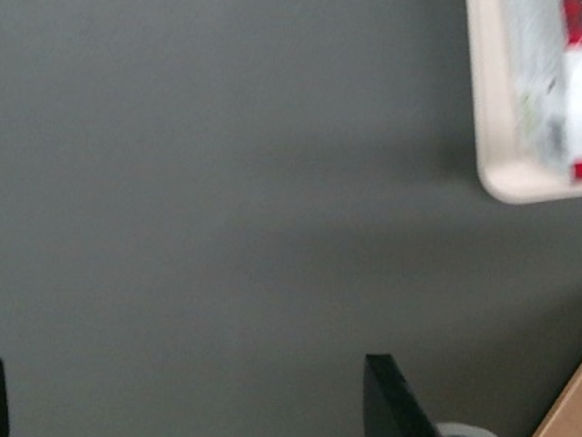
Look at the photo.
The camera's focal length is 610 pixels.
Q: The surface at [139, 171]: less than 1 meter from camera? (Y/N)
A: Y
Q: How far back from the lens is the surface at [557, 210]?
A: 0.54 meters
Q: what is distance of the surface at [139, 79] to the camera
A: 0.49 meters
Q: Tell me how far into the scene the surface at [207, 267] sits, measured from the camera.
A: 0.54 meters
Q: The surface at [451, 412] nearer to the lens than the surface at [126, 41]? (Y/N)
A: N
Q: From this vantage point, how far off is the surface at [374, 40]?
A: 0.49 meters
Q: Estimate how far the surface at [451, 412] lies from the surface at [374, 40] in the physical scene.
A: 0.35 meters
